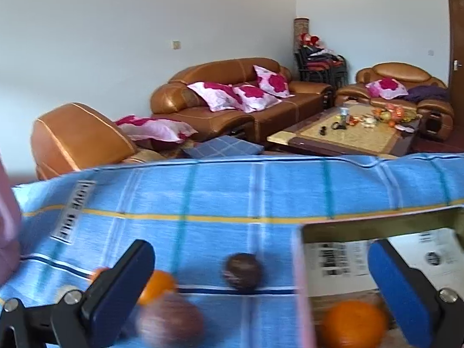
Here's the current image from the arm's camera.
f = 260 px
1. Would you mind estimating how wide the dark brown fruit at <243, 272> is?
My estimate is 0.034 metres.
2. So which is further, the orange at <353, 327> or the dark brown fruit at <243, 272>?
The dark brown fruit is further away.
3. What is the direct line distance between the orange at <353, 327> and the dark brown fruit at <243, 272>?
I'd say 0.106 metres.
